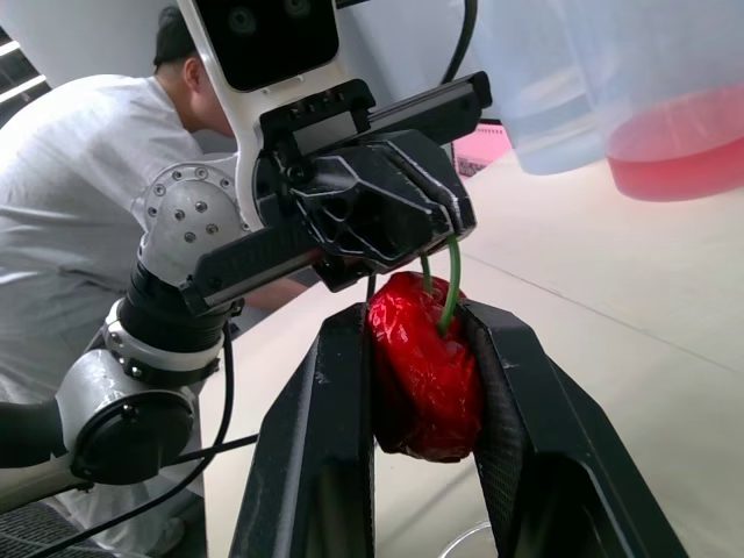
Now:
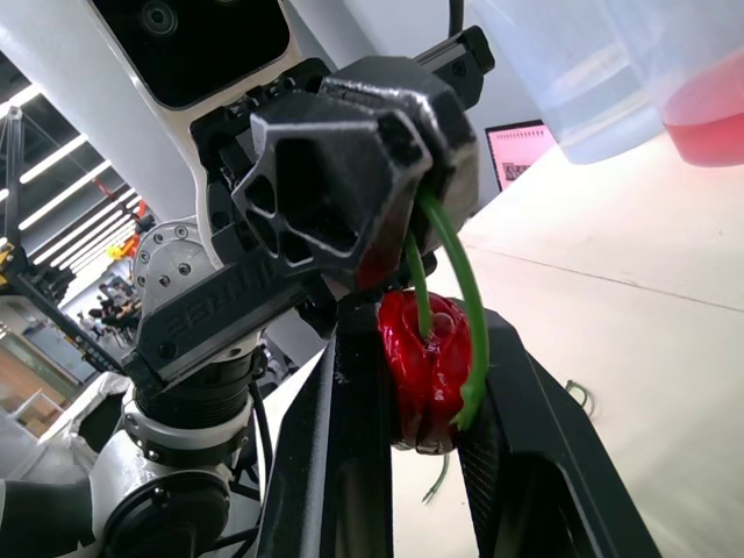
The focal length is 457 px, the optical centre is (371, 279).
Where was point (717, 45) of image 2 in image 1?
[658, 95]
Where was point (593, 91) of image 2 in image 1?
[551, 109]
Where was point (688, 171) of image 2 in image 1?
[620, 198]
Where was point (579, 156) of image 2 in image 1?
[531, 166]
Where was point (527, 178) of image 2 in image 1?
[481, 179]
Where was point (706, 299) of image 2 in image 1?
[614, 314]
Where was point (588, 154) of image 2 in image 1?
[539, 165]
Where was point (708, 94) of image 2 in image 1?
[645, 135]
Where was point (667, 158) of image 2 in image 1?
[604, 182]
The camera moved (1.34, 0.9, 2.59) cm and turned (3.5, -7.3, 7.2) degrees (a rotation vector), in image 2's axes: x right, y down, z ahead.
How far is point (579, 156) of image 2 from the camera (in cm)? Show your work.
In image 1: (531, 166)
Lens distortion: small
With the camera's turn undone = (531, 166) rotated by (-3.5, 7.3, -7.2) degrees = (582, 167)
Parallax in y = 167 - 156 = 11 px
Pixels from centre = 167 - 279 = -112 px
Depth = (focal length * move down - pixels from centre * move ahead) / parallax = (457 * 0.9 - (-112) * 2.59) / 11 = (411.3 - (-290.08)) / 11 = 701.38 / 11 = 63.8 cm
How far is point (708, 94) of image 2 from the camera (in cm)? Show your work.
In image 1: (645, 135)
Lens distortion: small
With the camera's turn undone = (645, 135) rotated by (-3.5, 7.3, -7.2) degrees = (703, 115)
Parallax in y = 115 - 94 = 21 px
Pixels from centre = 115 - 279 = -164 px
Depth = (focal length * move down - pixels from centre * move ahead) / parallax = (457 * 0.9 - (-164) * 2.59) / 21 = (411.3 - (-424.76)) / 21 = 836.06 / 21 = 39.8 cm
